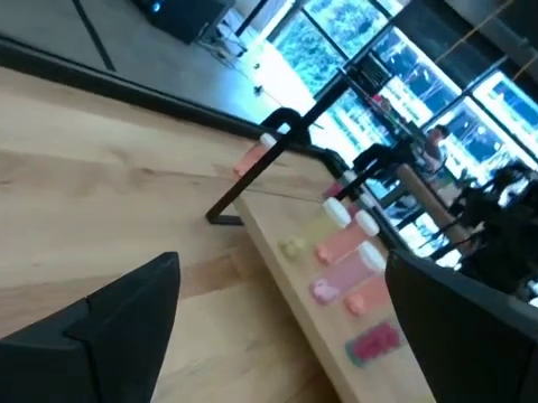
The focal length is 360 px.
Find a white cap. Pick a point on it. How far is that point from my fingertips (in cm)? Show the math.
Where the fingertips would meet: at (283, 268), depth ≈ 11.0 cm
White cap: at (337, 212), depth ≈ 30.0 cm
Ahead = object depth − fingertip depth = 30.0 − 11.0 = 19.0 cm
Right of the fingertips ≈ 6.2 cm
Down from the fingertips ≈ -1.3 cm
Straight-line distance = √(ahead² + right² + down²) = √(19.0² + 6.2² + (-1.3)²) = 20.0 cm
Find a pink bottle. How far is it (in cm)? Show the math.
Position in the image: (348, 239)
Opposite edges: (319, 261), (372, 219)
Size in the image = √((372 − 319)² + (261 − 219)²) = 68 px
True size ≈ 6.5 cm
Depth = focal length × true size / size in the image = 360 × 6.5 / 68 = 34.4 cm
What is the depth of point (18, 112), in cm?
26.9
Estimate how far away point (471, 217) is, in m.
0.539
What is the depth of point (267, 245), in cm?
31.1
